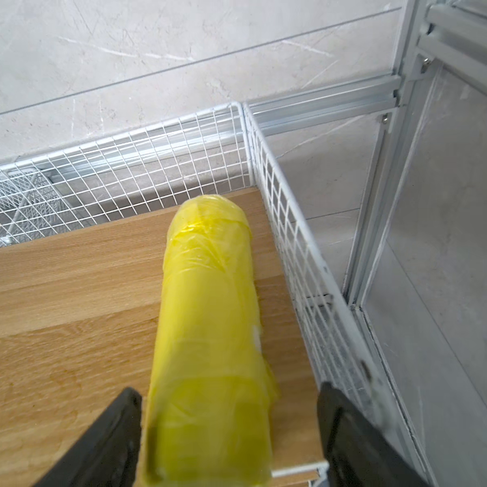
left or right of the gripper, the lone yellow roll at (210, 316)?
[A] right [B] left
[B] left
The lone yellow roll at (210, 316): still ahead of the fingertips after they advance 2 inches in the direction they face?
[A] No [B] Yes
[A] No
